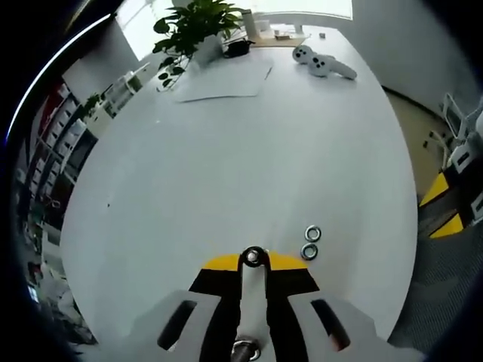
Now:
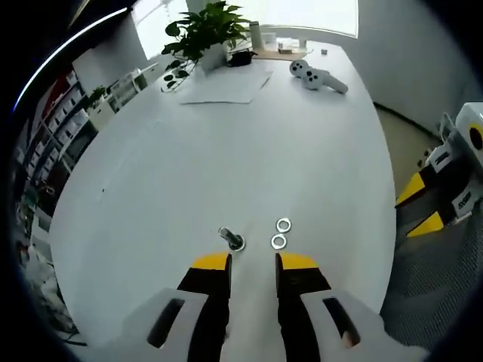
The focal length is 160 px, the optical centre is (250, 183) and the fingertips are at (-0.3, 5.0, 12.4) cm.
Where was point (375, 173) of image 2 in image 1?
[394, 166]
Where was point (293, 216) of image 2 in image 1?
[311, 217]
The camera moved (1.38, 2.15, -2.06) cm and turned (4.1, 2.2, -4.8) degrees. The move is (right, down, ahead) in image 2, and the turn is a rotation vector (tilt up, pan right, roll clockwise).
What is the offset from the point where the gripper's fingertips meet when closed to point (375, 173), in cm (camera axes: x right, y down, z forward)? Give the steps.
In image 1: (394, 166)
Lens distortion: too large to triangulate
Depth ~ 20.2 cm
Right of the camera ~ 20.3 cm
Down from the camera ~ -1.7 cm
From the fingertips = (right, down, depth) - fingertips = (20.3, -1.7, 20.2) - (-0.3, 5.0, 12.4) = (20.6, -6.7, 7.8) cm
Would the fingertips close on that exact spot? no
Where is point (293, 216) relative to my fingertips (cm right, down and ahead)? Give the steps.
In image 1: (311, 217)
Lens distortion: too large to triangulate
Depth ~ 19.2 cm
Right of the camera ~ 5.3 cm
Down from the camera ~ 4.1 cm
From the fingertips = (right, down, depth) - fingertips = (5.3, 4.1, 19.2) - (-0.3, 5.0, 12.4) = (5.6, -0.9, 6.8) cm
Would the fingertips close on that exact spot? no
